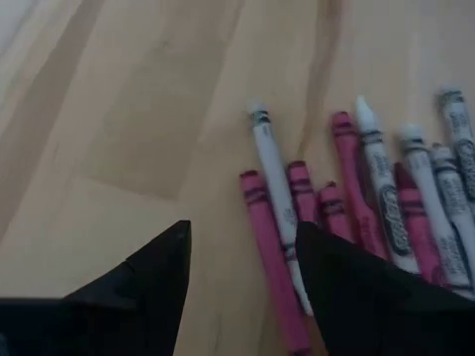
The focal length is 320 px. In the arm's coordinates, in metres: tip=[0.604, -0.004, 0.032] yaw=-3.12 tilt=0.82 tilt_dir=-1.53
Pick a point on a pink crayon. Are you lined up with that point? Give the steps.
Pink crayon: at (290, 317)
Spot straight below the gripper: (243, 252)
Offset right in the picture ~ 0.015 m
Offset up in the picture ~ -0.024 m
Picture right, in the arm's axes = (cos(yaw), sin(yaw)) = (cos(-3.12), sin(-3.12)) = (-1.000, -0.022)
Picture up, in the arm's axes = (-sin(yaw), cos(yaw)) = (0.022, -1.000)
Move = offset right * picture right + offset up * picture up = 0.015 * (-1.000, -0.022) + (-0.024) * (0.022, -1.000) = (-0.016, 0.024) m
New position = tip + move = (0.604, -0.004) + (-0.016, 0.024) = (0.588, 0.020) m
Distance to move = sqrt((-0.016)**2 + 0.024**2) = 0.029 m
Lined up (within 0.02 m)? 0.029 >= 0.02, so no
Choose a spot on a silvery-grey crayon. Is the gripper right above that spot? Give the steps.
Silvery-grey crayon: at (450, 97)
Spot straight below the gripper: (243, 252)
Offset right in the picture ~ 0.099 m
Offset up in the picture ~ 0.069 m
Picture right, in the arm's axes = (cos(yaw), sin(yaw)) = (cos(-3.12), sin(-3.12)) = (-1.000, -0.022)
Picture up, in the arm's axes = (-sin(yaw), cos(yaw)) = (0.022, -1.000)
Move = offset right * picture right + offset up * picture up = 0.099 * (-1.000, -0.022) + 0.069 * (0.022, -1.000) = (-0.097, -0.071) m
New position = tip + move = (0.604, -0.004) + (-0.097, -0.071) = (0.507, -0.075) m
Distance to move = sqrt((-0.097)**2 + (-0.071)**2) = 0.120 m
Lined up (within 0.02 m)? 0.120 >= 0.02, so no
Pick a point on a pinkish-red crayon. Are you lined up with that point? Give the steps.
Pinkish-red crayon: at (416, 218)
Spot straight below the gripper: (243, 252)
Offset right in the picture ~ 0.067 m
Offset up in the picture ~ 0.012 m
Picture right, in the arm's axes = (cos(yaw), sin(yaw)) = (cos(-3.12), sin(-3.12)) = (-1.000, -0.022)
Picture up, in the arm's axes = (-sin(yaw), cos(yaw)) = (0.022, -1.000)
Move = offset right * picture right + offset up * picture up = 0.067 * (-1.000, -0.022) + 0.012 * (0.022, -1.000) = (-0.067, -0.013) m
New position = tip + move = (0.604, -0.004) + (-0.067, -0.013) = (0.537, -0.017) m
Distance to move = sqrt((-0.067)**2 + (-0.013)**2) = 0.068 m
Lined up (within 0.02 m)? 0.068 >= 0.02, so no
